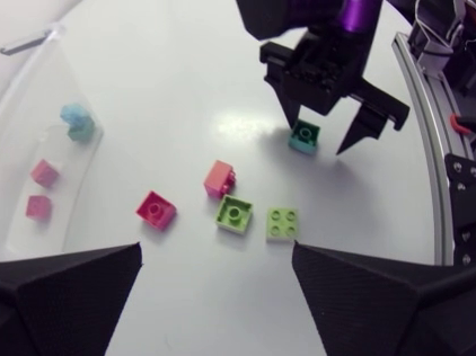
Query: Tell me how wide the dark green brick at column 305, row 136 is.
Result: 1.3 inches
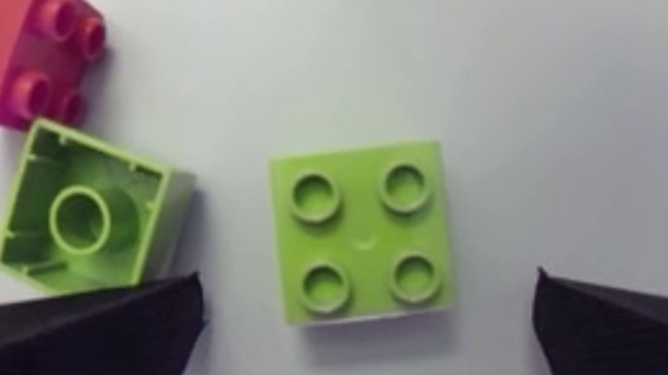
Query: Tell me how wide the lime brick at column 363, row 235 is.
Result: 1.2 inches
